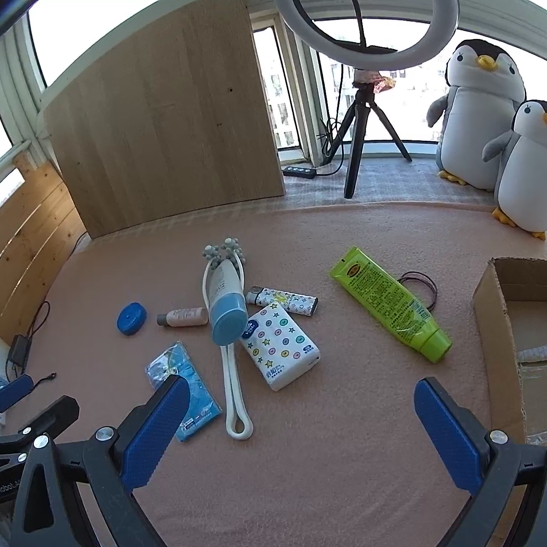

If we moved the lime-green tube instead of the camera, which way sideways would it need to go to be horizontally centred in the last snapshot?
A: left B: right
A
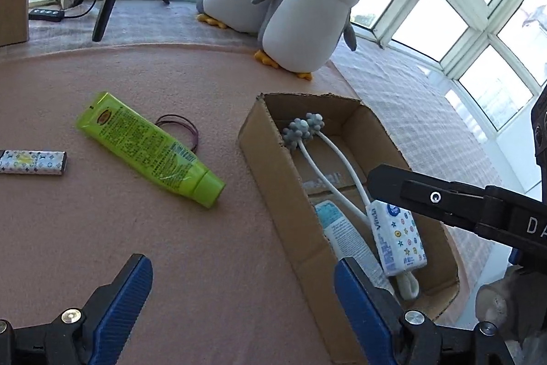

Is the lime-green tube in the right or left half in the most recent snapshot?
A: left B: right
A
